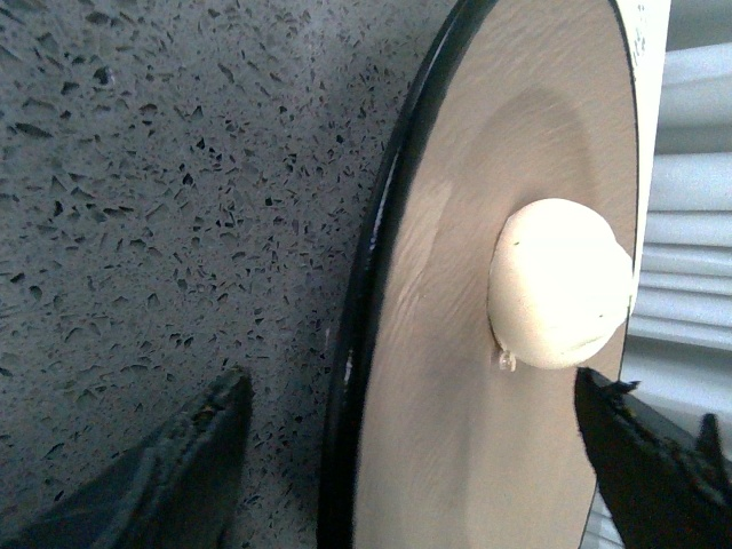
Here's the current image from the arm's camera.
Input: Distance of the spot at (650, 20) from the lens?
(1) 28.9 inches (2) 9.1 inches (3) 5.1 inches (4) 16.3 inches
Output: 4
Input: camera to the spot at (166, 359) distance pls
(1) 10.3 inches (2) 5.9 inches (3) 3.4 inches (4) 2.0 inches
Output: 3
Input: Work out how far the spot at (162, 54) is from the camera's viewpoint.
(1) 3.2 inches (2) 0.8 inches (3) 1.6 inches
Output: 1
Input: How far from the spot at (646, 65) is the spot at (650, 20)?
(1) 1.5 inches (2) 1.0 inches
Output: 1
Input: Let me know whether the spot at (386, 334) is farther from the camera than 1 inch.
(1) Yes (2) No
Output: 1
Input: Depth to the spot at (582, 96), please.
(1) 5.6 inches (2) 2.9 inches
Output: 1
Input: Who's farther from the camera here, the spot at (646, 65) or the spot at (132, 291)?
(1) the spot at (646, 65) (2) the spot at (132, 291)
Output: 1
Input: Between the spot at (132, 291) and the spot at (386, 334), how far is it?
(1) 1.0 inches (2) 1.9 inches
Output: 2
